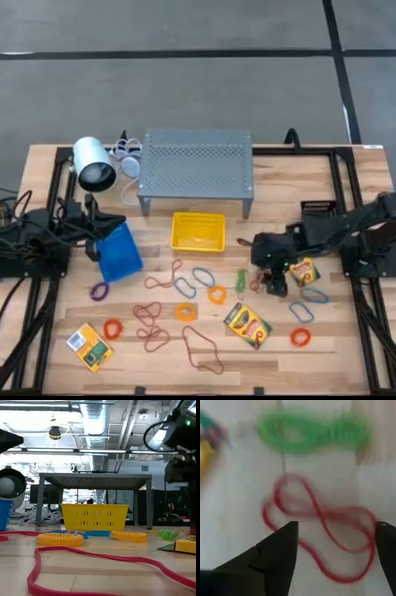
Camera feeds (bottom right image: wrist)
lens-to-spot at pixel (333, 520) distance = 120 mm
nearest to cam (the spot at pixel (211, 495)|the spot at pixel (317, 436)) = the spot at pixel (317, 436)
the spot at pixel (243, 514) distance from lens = 140 mm
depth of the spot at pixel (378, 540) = 97 mm
